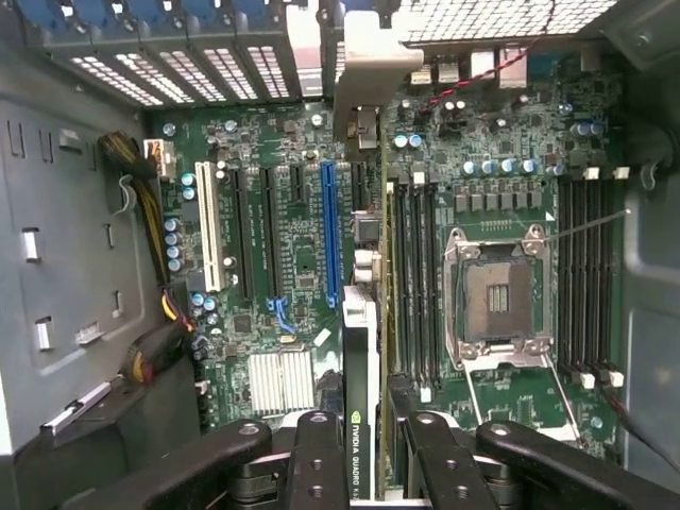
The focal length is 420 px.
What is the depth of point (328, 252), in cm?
28.5
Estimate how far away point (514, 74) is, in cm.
25.5
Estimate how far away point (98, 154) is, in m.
0.226
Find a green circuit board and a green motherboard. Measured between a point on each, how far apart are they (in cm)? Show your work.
Green circuit board: pixel (277, 137), depth ~ 28.6 cm
Green motherboard: pixel (492, 165), depth ~ 28.9 cm
Difference in the image plane ~ 14.9 cm
Depth difference = 28.9 - 28.6 = 0.3 cm
Straight-line distance = sqrt(difference in the image plane**2 + depth difference**2) = sqrt(14.9**2 + 0.3**2) = 14.9 cm
